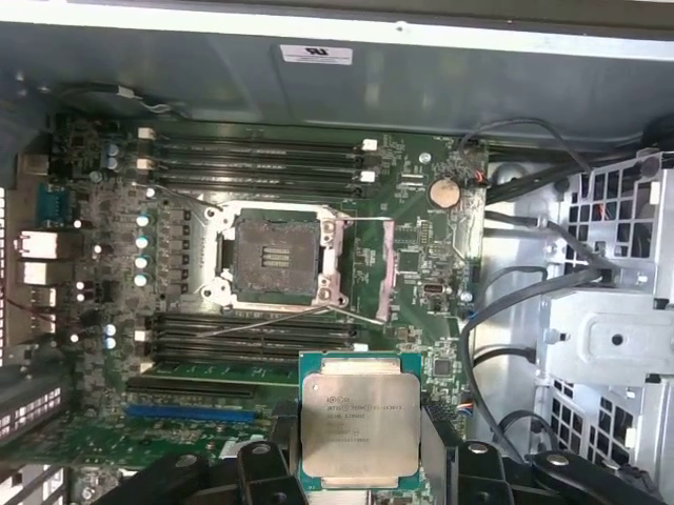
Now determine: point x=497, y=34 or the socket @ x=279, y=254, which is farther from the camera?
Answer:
The socket @ x=279, y=254
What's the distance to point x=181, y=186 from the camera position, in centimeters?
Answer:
Approx. 29.2 centimeters
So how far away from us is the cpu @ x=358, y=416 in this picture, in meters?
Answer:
Approx. 0.146 meters
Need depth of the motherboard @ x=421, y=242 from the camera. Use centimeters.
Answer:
Approx. 29.5 centimeters
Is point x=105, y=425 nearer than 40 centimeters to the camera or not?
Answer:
Yes
